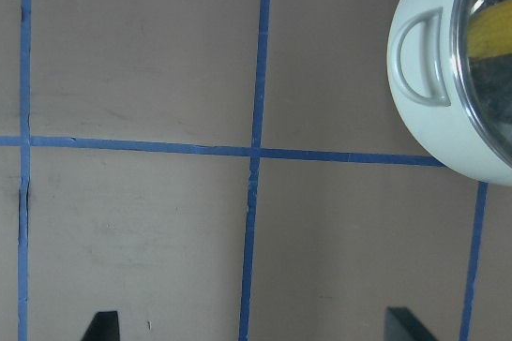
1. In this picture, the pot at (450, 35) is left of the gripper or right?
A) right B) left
A)
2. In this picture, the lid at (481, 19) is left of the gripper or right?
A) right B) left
A)
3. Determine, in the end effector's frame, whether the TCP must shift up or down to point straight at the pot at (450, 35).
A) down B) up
B)
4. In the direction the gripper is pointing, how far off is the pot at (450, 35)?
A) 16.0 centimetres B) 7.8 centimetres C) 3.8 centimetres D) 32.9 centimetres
A)
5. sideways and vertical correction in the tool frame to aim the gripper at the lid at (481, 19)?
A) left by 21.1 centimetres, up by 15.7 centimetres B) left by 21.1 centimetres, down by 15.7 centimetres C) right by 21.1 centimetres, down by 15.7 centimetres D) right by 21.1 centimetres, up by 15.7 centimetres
D)
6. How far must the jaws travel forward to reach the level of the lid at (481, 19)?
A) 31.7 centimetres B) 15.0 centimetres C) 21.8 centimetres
C)
